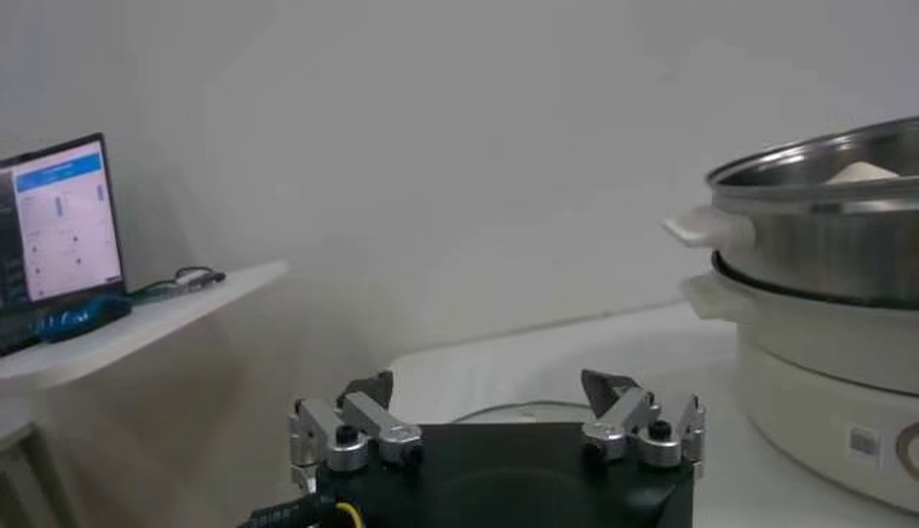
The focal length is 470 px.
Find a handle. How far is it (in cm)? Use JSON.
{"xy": [707, 228], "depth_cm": 34.1}
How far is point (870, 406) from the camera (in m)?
0.284
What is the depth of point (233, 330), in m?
0.837
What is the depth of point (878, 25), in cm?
59.0
